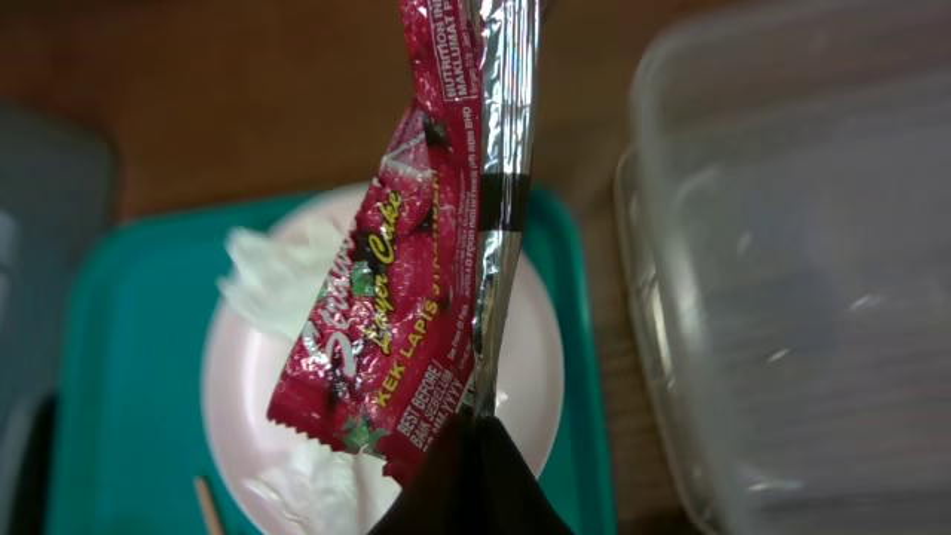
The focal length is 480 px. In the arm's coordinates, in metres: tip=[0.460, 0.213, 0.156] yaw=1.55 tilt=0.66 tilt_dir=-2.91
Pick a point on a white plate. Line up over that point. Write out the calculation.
White plate: at (245, 354)
Going straight down, the gripper lands at: (527, 398)
Gap right in the image ≈ -0.154 m
Gap up in the image ≈ 0.021 m
Image right, in the arm's axes = (cos(yaw), sin(yaw)) = (cos(1.55), sin(1.55)) = (0.021, 1.000)
Image up, in the arm's axes = (-sin(yaw), cos(yaw)) = (-1.000, 0.021)
Move = gap right * image right + gap up * image up = -0.154 * (0.021, 1.000) + 0.021 * (-1.000, 0.021) = (-0.024, -0.154) m
New position = tip + move = (0.460, 0.213) + (-0.024, -0.154) = (0.436, 0.059) m
Distance to move = sqrt((-0.024)^2 + (-0.154)^2) = 0.156 m
Lined up already (within 0.02 m)? 0.156 >= 0.02, so no
